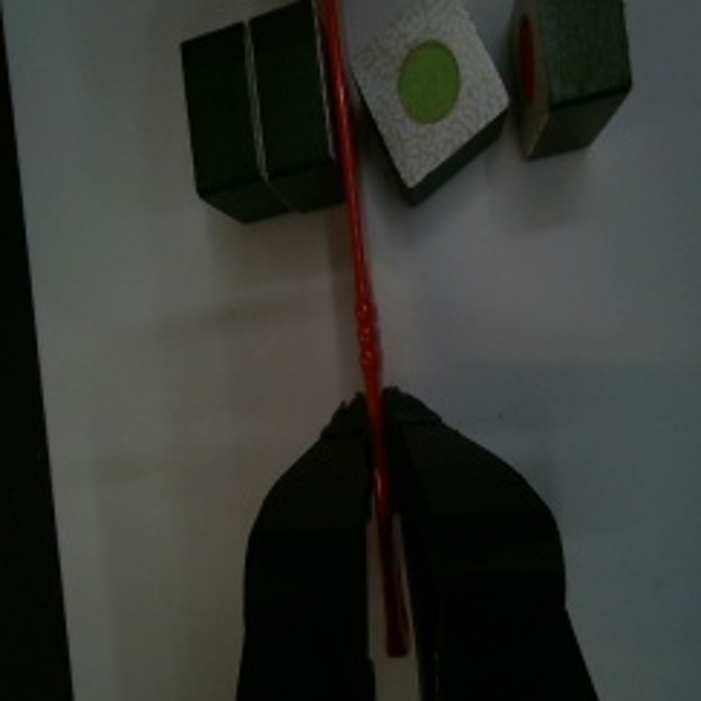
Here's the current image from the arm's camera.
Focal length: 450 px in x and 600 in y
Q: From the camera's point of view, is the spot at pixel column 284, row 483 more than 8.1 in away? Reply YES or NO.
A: NO
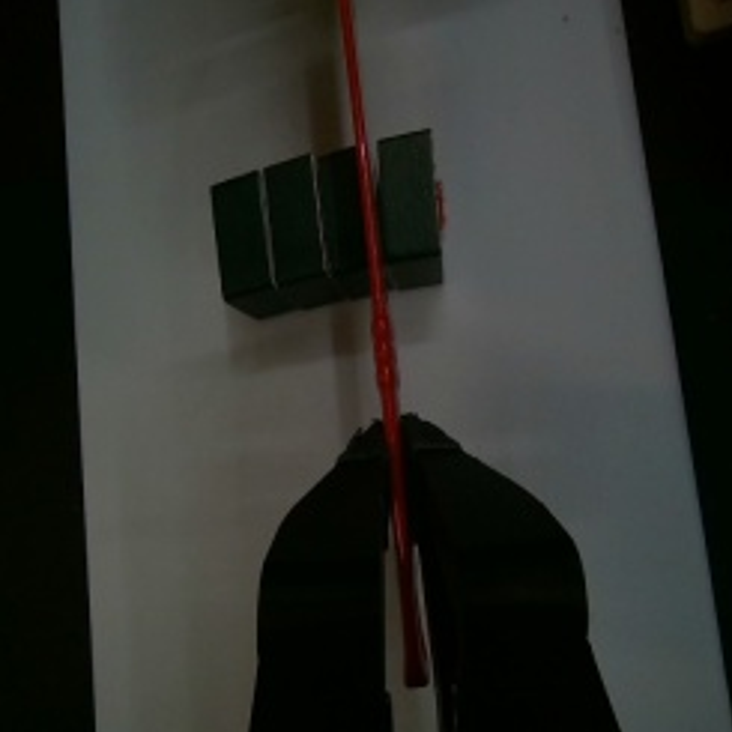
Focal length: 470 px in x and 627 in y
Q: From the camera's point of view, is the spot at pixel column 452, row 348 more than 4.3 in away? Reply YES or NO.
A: YES
